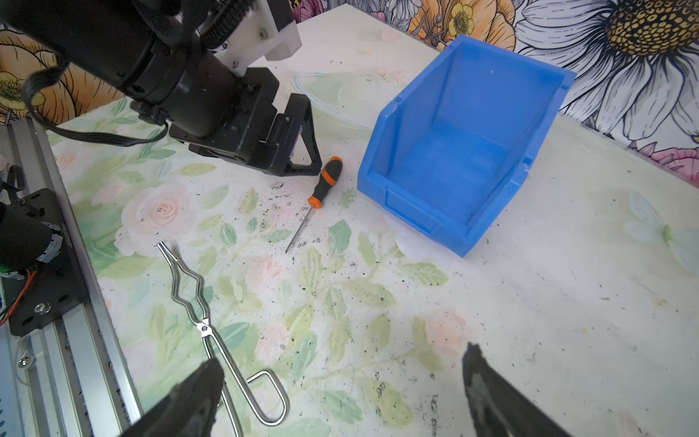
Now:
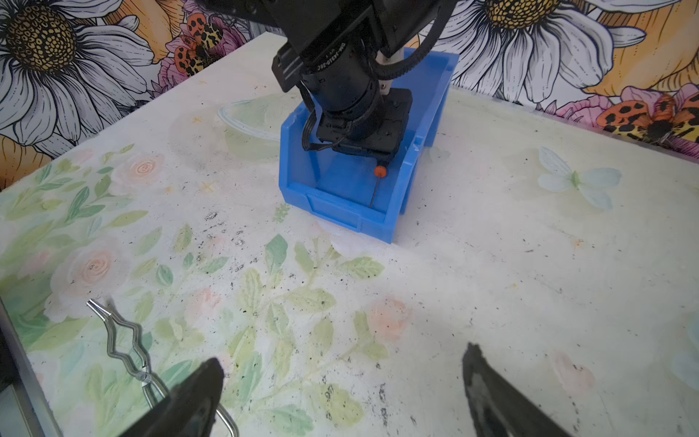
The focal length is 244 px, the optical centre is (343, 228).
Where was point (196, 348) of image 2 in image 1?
[254, 313]
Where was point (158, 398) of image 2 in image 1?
[216, 351]
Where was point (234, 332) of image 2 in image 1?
[292, 307]
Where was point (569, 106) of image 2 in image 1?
[671, 152]
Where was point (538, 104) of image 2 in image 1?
[634, 142]
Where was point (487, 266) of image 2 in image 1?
[557, 304]
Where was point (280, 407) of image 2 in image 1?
[332, 390]
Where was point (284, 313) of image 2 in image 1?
[342, 300]
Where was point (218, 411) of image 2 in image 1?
[271, 380]
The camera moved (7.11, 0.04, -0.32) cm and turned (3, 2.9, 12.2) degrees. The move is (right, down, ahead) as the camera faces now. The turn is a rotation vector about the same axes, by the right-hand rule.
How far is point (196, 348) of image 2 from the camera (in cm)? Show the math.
Match in image 1: (254, 313)
Lens distortion: small, but non-square pixels can throw off triangulation
Depth by eye ≈ 27.0 cm
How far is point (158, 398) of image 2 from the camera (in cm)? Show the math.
Match in image 1: (216, 351)
Lens distortion: small, but non-square pixels can throw off triangulation
Depth by eye ≈ 24.8 cm
